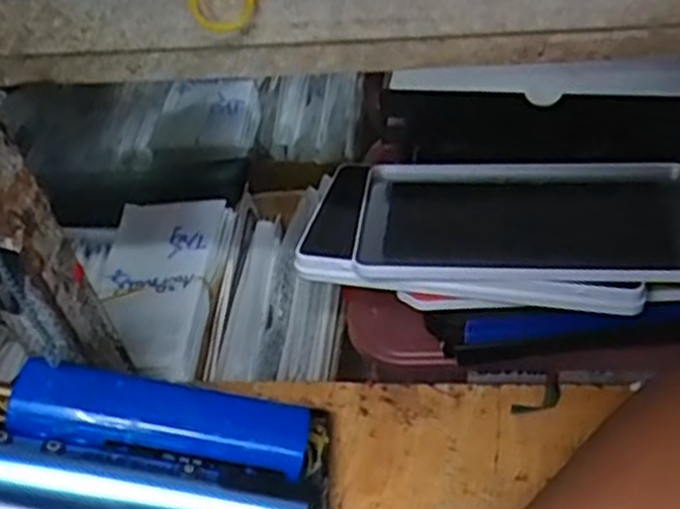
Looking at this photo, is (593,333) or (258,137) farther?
(258,137)

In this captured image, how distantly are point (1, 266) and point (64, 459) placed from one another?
87mm

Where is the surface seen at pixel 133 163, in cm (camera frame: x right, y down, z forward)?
(-17.4, -7.7, 68.8)

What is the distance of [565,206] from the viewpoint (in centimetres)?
43.0

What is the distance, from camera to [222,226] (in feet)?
1.970

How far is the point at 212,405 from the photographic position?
370 millimetres

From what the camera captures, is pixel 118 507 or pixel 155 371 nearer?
pixel 118 507

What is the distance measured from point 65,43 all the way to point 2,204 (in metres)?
0.067

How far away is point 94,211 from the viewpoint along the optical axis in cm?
72.9

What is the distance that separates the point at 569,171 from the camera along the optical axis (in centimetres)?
46.2

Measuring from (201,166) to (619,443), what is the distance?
441mm

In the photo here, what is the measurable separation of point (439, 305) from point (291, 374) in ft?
0.502

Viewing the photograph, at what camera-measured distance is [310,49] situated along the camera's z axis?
0.905 ft

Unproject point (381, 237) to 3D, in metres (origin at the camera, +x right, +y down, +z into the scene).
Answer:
(0.022, -0.009, 0.434)

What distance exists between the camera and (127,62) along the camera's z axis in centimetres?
28.6

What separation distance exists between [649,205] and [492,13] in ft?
0.684

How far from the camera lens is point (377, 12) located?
26.2 cm

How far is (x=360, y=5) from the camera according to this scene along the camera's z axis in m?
0.260

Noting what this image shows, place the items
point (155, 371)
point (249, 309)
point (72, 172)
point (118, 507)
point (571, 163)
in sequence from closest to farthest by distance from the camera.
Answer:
point (118, 507) < point (571, 163) < point (155, 371) < point (249, 309) < point (72, 172)

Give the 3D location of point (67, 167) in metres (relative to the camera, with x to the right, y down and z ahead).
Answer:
(-0.240, -0.077, 0.715)

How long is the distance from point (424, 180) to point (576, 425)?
0.538 feet

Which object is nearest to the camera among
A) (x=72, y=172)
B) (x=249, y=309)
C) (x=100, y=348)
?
(x=100, y=348)

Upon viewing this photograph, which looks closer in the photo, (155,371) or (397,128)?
(397,128)
